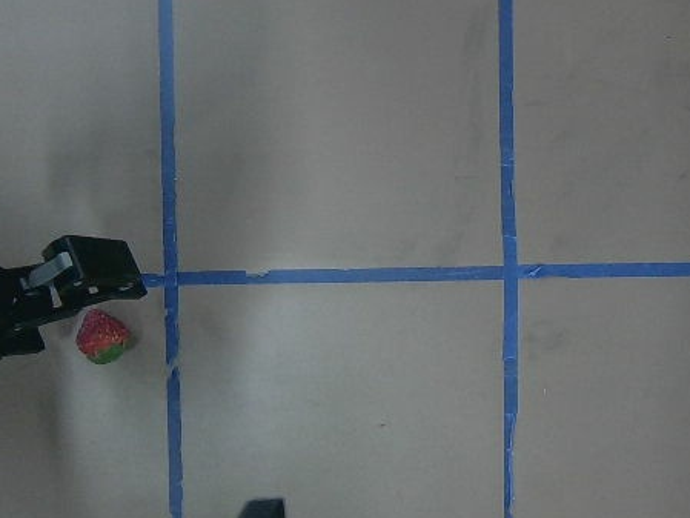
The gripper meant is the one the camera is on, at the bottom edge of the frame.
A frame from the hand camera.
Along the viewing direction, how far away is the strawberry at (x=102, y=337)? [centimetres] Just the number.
48.6
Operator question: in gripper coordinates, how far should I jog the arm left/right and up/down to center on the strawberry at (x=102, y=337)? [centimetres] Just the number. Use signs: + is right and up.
(-24.9, -3.2)
